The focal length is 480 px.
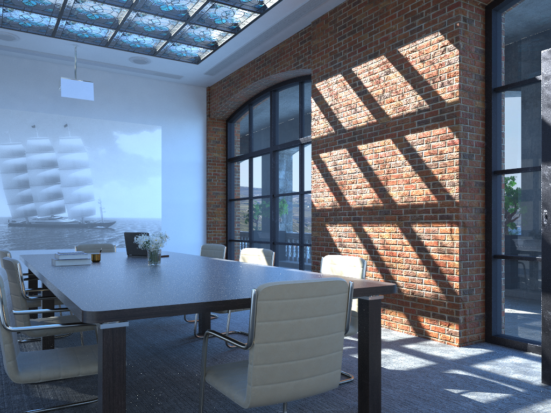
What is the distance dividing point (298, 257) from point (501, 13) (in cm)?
442

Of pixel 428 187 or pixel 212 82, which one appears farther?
pixel 212 82

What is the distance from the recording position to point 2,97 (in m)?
7.91

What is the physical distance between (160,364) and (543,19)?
15.1 ft

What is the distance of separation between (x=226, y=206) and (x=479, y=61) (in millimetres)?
6113

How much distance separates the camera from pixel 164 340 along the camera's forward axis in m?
4.83

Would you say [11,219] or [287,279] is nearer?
[287,279]

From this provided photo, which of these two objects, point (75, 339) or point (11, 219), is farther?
point (11, 219)

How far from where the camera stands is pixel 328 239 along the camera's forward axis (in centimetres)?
631

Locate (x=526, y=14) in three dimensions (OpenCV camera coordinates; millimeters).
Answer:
(2363, -1990, 4489)

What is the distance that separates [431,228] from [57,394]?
364 centimetres

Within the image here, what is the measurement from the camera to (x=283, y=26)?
675cm

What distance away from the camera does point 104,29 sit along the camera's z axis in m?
6.93

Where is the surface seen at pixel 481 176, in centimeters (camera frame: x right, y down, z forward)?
(205, -49, 474)

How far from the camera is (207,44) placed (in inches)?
296

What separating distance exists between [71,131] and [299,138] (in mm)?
4097

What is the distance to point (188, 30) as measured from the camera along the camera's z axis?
274 inches

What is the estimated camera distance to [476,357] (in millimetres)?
4202

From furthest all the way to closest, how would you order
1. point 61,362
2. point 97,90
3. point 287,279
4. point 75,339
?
point 97,90
point 75,339
point 287,279
point 61,362

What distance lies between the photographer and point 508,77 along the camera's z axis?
464cm

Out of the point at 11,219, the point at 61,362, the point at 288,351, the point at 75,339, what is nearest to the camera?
the point at 288,351

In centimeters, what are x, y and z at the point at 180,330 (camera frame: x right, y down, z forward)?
(-106, 117, 530)

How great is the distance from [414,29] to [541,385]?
3636 millimetres
